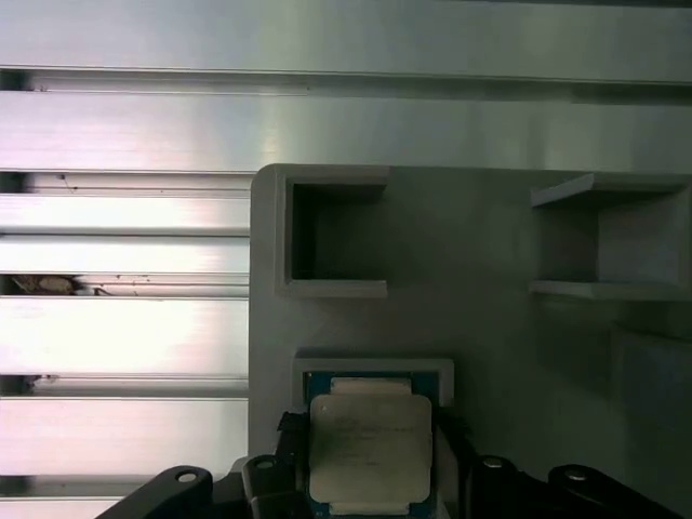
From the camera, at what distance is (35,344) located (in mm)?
166

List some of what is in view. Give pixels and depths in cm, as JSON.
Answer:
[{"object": "grey holder block", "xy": [487, 325], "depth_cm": 16.4}, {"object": "cpu", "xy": [371, 448], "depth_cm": 14.4}]

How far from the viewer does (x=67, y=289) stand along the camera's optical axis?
0.168m

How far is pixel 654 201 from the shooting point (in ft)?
0.444

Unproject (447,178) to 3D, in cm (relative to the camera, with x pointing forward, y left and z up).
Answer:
(16.2, -3.8, 3.3)

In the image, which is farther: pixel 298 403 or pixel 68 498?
pixel 68 498

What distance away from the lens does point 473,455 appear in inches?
4.46

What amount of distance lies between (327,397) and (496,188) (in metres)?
0.099

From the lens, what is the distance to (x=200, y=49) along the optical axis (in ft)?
0.541

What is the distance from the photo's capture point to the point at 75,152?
165 millimetres

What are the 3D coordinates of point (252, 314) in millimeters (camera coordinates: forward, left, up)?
(161, 35, -19)

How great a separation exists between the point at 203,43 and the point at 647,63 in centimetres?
17.6

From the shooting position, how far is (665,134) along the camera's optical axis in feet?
0.557

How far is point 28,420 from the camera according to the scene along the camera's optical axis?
16.6 cm

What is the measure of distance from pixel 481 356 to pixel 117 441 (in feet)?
0.482

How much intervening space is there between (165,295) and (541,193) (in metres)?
0.148
